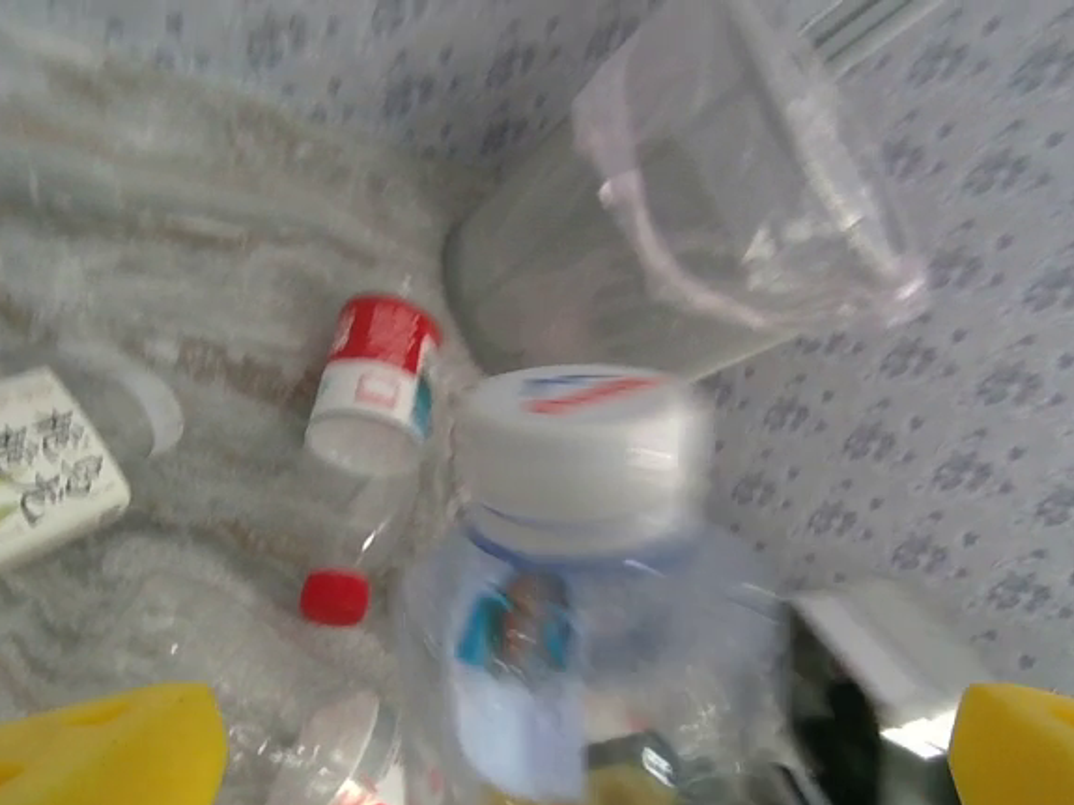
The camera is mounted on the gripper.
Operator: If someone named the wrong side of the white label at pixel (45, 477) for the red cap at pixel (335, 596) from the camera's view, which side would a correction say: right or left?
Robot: right
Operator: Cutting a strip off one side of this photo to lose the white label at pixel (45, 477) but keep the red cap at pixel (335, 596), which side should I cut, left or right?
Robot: left
